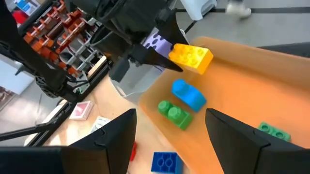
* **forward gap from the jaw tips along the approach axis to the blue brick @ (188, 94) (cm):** 16.2
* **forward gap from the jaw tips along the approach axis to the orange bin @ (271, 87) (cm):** 12.9
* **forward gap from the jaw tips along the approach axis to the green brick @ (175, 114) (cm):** 14.3
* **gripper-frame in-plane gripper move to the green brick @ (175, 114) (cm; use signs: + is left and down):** (-2.3, +8.4)
